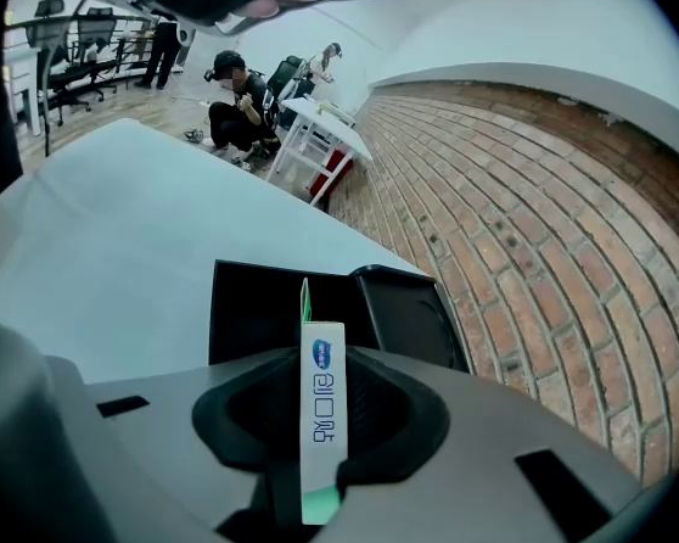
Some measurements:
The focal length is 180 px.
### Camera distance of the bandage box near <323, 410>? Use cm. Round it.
~9 centimeters.

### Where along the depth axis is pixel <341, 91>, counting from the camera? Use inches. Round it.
~92 inches.

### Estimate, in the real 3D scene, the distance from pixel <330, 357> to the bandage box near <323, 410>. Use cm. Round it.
~3 centimeters.

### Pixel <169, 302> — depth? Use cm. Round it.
~12 centimeters.

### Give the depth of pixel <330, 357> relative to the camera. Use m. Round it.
~0.10 meters.

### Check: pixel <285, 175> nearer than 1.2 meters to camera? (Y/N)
N.

